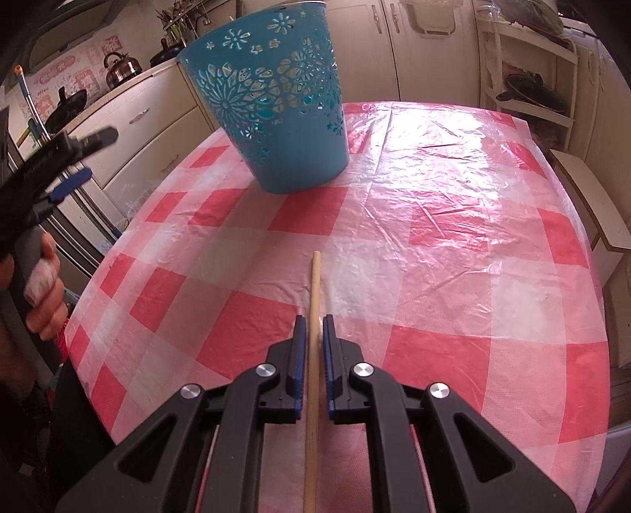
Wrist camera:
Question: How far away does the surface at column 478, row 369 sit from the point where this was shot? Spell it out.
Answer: ninety millimetres

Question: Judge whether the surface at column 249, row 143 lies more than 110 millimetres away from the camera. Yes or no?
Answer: yes

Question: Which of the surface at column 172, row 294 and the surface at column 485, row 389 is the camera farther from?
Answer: the surface at column 172, row 294

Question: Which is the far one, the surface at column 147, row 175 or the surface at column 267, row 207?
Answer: the surface at column 147, row 175

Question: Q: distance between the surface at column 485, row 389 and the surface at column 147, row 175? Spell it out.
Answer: one thousand three hundred fifty-two millimetres

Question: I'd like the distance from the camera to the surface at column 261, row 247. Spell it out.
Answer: one hundred eighty-two millimetres

